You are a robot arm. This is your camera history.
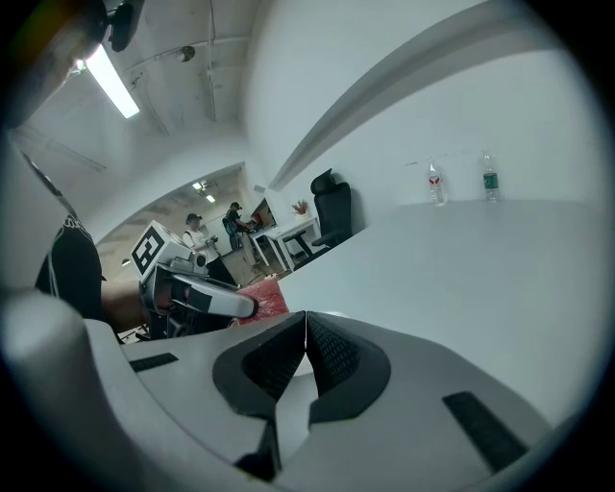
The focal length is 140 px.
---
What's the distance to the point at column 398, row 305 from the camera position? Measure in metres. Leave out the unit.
0.24

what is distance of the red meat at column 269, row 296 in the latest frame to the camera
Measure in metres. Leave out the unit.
0.16

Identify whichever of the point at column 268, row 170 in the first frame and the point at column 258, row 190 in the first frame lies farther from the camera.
point at column 258, row 190 in the first frame

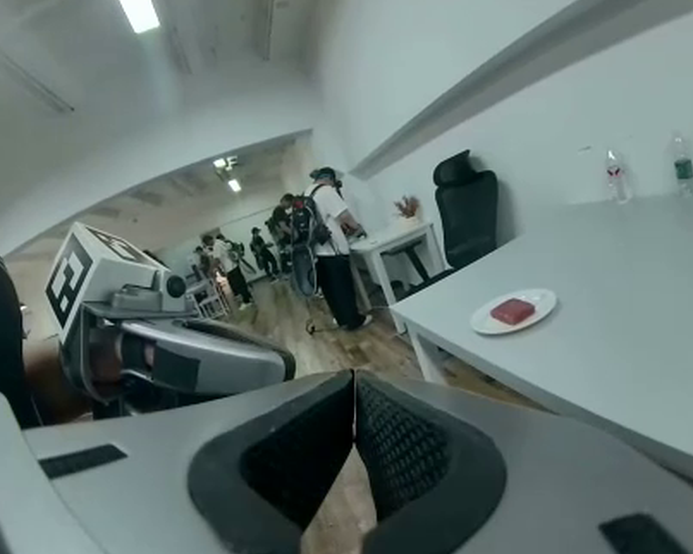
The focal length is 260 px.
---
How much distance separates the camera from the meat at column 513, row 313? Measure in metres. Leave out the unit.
0.42

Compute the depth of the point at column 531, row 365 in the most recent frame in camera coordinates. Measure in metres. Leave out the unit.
0.32

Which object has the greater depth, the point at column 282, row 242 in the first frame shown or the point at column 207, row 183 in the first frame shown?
point at column 207, row 183 in the first frame shown

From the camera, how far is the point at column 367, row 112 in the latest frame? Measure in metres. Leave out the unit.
1.85

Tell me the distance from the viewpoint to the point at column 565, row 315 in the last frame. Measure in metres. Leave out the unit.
0.37

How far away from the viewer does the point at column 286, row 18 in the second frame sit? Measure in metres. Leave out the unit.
1.79

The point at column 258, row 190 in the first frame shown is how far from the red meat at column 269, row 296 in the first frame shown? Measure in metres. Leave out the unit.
2.83

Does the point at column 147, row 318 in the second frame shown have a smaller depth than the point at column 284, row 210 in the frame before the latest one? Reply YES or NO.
YES

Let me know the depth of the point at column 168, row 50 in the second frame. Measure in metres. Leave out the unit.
1.81

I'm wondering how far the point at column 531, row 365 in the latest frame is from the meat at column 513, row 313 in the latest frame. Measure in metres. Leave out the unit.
0.12

